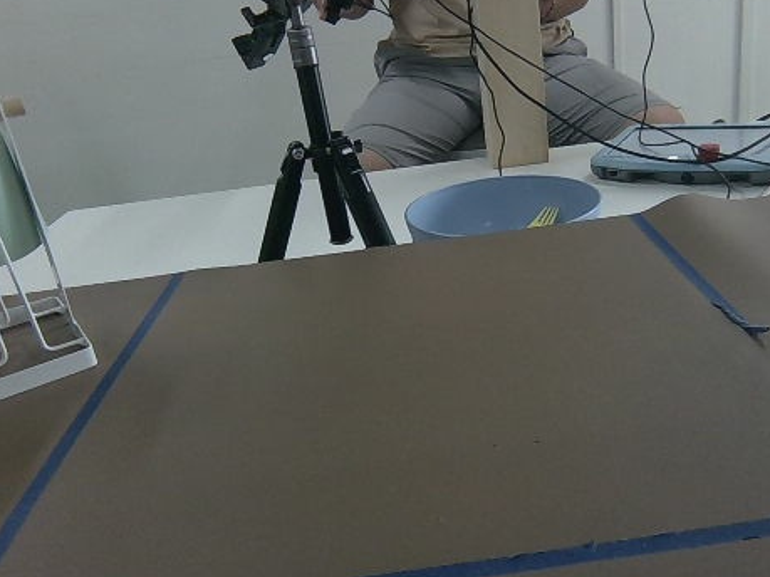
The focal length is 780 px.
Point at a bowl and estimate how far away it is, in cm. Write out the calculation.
Location: (492, 203)
Edges: (405, 217), (597, 190)
Size in pixels = sqrt((597 - 405)^2 + (217 - 190)^2) = 194 px
True size ≈ 19.7 cm
Distance from the camera = focal length * true size / size in pixels = 780 * 19.7 / 194 = 79.2 cm
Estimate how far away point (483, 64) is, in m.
1.198
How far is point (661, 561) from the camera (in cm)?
30.9
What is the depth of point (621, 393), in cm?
42.4
